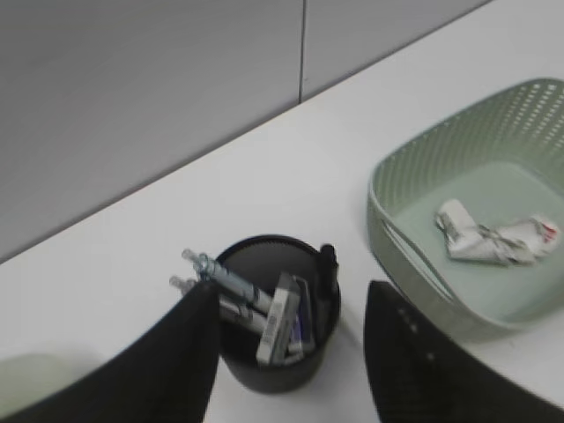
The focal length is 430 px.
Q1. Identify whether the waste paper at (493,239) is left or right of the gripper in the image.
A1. right

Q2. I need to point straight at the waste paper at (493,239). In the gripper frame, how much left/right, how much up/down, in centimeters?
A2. 16.4 to the right, 8.2 down

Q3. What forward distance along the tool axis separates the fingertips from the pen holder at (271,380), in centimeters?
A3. 8.9

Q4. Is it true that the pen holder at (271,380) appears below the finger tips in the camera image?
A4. yes

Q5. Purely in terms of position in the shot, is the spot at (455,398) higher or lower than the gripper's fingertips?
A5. lower

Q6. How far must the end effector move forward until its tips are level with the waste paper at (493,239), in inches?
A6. 8.4

